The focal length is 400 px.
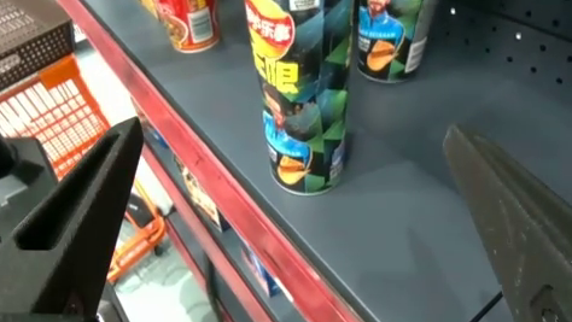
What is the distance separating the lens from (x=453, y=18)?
1.446 ft

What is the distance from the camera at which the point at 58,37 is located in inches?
28.81

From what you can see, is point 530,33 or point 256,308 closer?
point 530,33

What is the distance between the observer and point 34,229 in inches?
3.08

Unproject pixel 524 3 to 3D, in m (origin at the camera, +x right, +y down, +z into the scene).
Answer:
(0.224, -0.150, 0.376)

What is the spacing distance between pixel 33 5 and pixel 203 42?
632 millimetres

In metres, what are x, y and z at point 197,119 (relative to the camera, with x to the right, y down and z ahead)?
(-0.095, -0.045, 0.420)

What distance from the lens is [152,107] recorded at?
1.540 feet

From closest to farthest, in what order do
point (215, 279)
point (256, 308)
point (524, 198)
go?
point (524, 198) → point (256, 308) → point (215, 279)

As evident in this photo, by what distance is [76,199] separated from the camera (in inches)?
3.46

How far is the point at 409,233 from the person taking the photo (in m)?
0.314

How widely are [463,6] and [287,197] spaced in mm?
283

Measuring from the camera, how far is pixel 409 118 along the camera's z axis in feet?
1.304

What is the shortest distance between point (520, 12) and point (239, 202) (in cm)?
32.3

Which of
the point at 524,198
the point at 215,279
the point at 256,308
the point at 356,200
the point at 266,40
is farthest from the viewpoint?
the point at 215,279

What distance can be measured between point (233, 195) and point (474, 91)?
0.270 metres

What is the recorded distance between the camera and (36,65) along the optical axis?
731mm

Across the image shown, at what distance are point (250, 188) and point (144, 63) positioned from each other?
25.9cm

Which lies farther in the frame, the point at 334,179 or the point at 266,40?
the point at 334,179

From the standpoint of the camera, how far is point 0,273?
68 mm

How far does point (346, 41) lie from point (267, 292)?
1.686 ft

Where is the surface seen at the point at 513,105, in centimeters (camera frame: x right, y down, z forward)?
(22.5, -5.6, 40.0)

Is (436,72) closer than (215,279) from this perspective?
Yes
